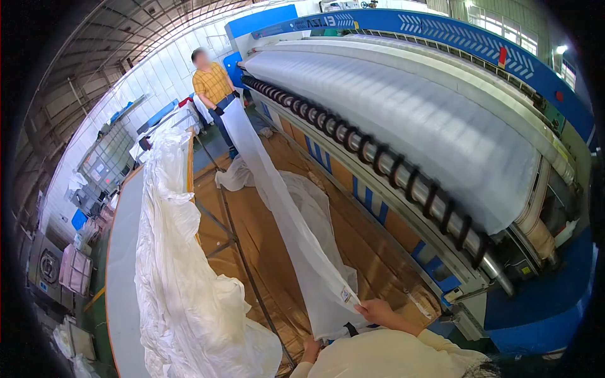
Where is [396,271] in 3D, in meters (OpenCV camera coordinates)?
(0.677, 0.575, 1.323)

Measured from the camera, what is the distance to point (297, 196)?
1.933 m

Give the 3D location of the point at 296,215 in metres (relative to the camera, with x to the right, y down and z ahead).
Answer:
(-0.086, 0.116, 1.265)

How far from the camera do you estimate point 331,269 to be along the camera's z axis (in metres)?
0.703

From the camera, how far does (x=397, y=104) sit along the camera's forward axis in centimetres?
60.1

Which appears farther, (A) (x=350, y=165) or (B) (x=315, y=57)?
(A) (x=350, y=165)

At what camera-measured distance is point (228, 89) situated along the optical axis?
207.6 centimetres

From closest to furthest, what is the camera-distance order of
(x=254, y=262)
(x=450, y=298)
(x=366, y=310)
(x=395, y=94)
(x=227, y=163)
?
(x=366, y=310) < (x=395, y=94) < (x=450, y=298) < (x=254, y=262) < (x=227, y=163)

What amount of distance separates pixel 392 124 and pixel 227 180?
2144 mm

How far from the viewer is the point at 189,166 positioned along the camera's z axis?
1.272 m

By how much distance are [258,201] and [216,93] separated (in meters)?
1.505

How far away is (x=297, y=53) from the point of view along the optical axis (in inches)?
51.20

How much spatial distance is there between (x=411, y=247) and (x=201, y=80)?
276.1 cm

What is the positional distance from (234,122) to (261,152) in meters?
0.731

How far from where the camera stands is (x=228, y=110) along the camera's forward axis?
7.165ft

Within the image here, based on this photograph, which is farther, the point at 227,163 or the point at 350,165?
the point at 227,163

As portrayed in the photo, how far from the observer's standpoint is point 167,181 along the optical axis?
1008 mm

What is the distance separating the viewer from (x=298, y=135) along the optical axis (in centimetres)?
212.3

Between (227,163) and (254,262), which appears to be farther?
(227,163)

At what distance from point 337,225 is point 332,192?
35.7cm

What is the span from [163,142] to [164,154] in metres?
0.293

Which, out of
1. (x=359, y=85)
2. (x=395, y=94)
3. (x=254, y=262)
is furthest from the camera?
(x=254, y=262)

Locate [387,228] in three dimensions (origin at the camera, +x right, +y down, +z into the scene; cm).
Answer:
(61.8, 24.7, 143.9)
